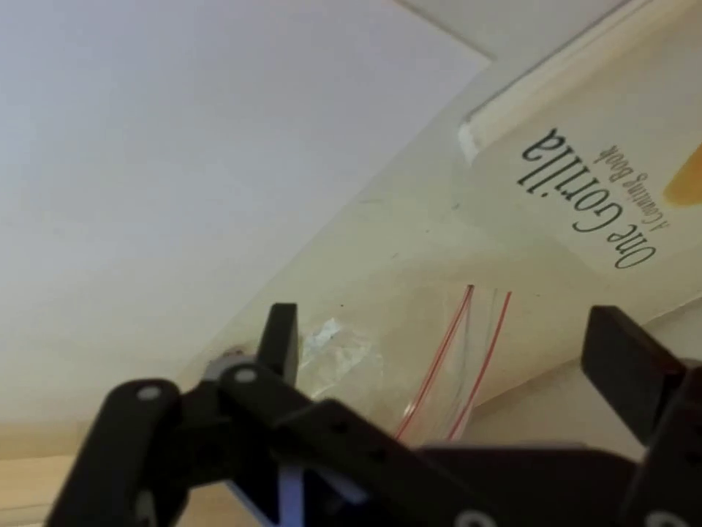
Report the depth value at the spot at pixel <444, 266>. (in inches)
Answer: Maybe 9.6in.
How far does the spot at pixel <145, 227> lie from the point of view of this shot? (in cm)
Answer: It's 17.0cm away.
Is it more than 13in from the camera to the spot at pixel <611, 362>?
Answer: Nope.
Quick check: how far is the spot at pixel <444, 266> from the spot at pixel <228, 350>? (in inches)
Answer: Estimated: 4.5in.
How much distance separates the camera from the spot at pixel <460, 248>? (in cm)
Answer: It's 23.3cm away.
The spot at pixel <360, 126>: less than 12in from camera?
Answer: Yep.
